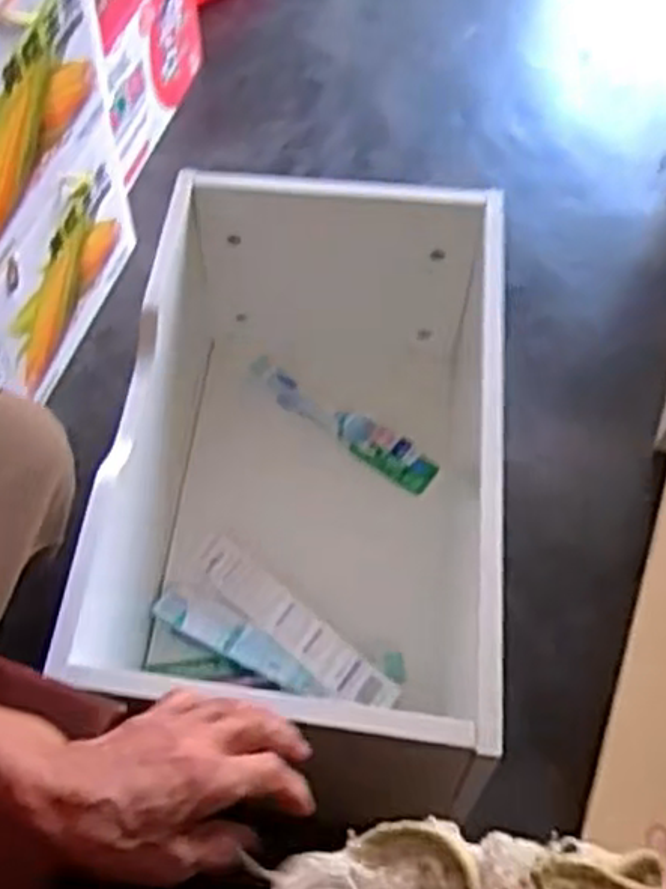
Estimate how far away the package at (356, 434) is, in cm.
102.3
